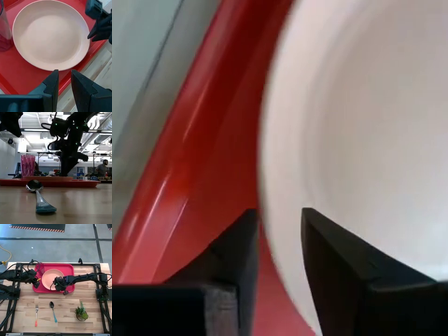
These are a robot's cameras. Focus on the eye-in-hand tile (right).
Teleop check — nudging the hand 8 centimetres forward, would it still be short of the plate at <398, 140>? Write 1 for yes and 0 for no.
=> 0
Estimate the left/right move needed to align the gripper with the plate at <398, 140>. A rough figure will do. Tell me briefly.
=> 7 centimetres to the right, roughly.
